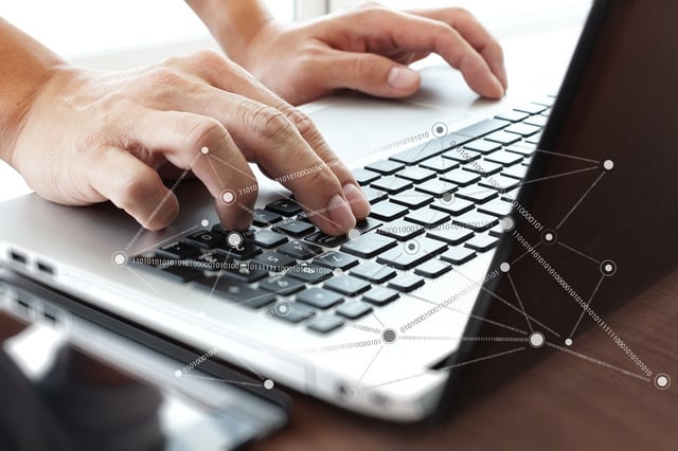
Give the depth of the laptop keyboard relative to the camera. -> Somewhere near 744 mm.
